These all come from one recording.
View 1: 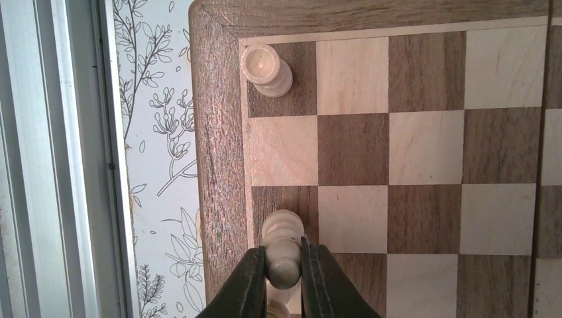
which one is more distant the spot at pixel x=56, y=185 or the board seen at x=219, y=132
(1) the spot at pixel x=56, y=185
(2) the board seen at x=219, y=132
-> 1
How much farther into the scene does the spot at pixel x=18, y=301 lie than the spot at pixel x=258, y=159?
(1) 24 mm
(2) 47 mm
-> 2
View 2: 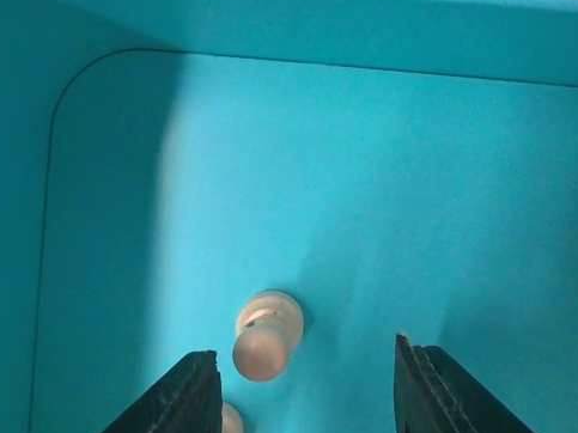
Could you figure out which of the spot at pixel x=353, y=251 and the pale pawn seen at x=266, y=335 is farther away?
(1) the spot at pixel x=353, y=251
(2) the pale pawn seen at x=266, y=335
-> 1
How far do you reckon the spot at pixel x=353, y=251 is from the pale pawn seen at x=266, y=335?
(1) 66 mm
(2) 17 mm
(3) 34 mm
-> 3
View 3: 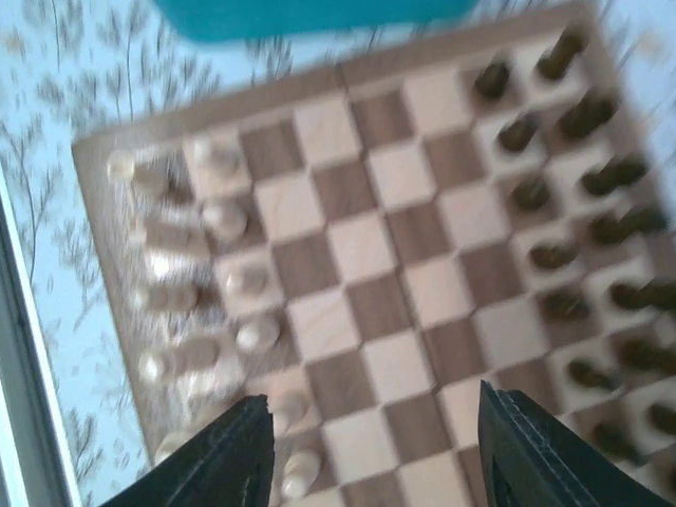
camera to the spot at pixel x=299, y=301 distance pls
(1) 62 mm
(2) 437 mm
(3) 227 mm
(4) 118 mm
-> 3
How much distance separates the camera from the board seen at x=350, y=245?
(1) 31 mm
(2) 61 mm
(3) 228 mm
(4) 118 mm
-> 3
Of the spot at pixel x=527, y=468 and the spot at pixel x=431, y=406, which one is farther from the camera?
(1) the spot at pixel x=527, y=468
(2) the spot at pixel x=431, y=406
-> 2
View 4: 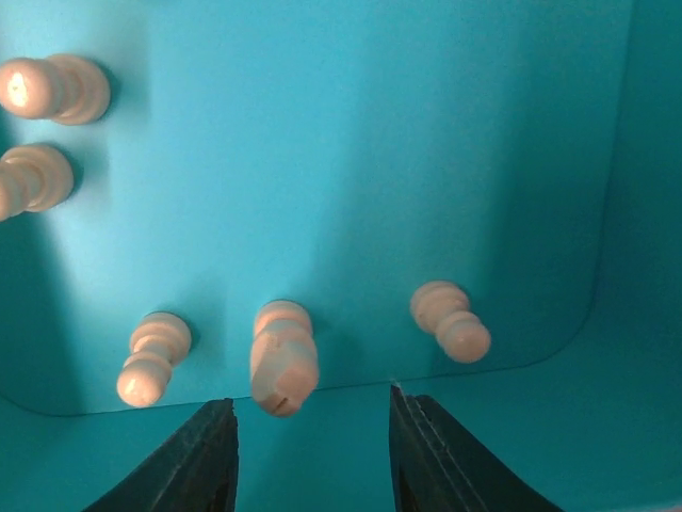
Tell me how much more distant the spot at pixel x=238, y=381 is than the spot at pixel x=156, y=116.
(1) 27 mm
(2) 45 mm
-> 1
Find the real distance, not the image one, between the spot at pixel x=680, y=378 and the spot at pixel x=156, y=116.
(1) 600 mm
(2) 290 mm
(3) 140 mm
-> 3
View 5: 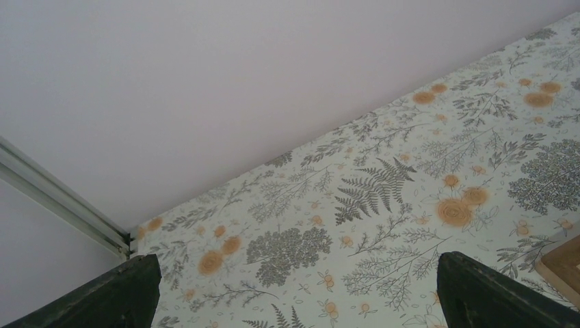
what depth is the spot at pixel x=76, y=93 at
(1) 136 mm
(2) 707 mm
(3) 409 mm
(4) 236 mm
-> 3
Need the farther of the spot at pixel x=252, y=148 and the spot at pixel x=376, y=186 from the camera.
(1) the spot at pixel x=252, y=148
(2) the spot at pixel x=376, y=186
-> 1
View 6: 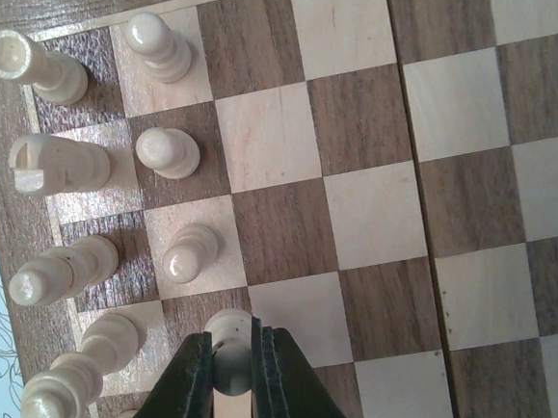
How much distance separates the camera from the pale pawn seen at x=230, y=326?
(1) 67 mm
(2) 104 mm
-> 2
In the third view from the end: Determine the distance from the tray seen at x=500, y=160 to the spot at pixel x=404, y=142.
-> 27 mm
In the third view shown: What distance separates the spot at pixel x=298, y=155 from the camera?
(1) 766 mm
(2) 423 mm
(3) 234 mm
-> 3
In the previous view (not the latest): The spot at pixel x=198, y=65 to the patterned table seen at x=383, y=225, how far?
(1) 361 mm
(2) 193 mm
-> 1
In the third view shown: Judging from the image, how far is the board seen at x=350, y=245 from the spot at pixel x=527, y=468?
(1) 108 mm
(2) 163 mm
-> 2
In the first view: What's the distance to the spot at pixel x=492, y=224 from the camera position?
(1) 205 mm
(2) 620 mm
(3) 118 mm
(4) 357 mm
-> 3
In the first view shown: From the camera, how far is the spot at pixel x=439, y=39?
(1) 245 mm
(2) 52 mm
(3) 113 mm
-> 3
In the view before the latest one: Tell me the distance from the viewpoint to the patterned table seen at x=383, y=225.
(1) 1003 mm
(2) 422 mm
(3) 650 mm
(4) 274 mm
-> 2
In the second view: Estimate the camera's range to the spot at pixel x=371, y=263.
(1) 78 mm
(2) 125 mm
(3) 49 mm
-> 2
